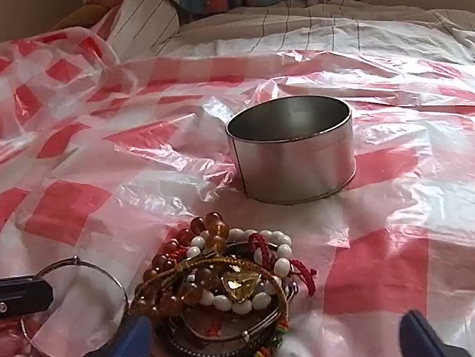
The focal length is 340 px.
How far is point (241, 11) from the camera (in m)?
0.78
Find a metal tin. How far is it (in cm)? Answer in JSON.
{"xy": [290, 145], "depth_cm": 21.8}
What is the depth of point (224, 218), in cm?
24.0
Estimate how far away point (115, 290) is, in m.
0.18
